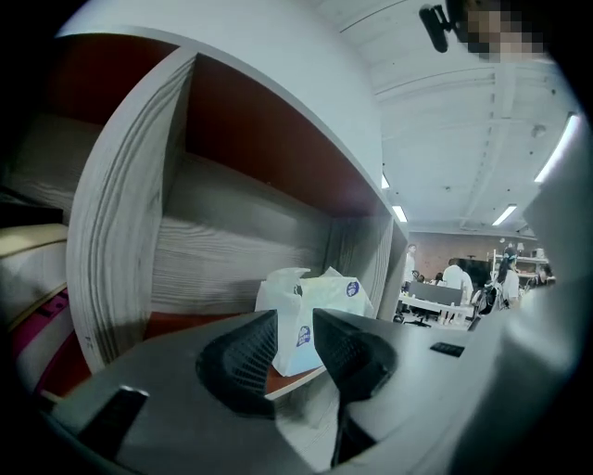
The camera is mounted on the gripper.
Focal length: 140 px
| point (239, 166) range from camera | 16.4 centimetres. |
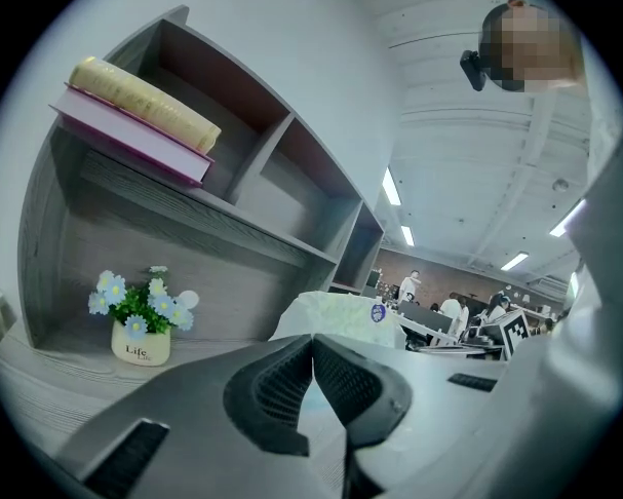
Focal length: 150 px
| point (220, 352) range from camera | 32.4 centimetres. |
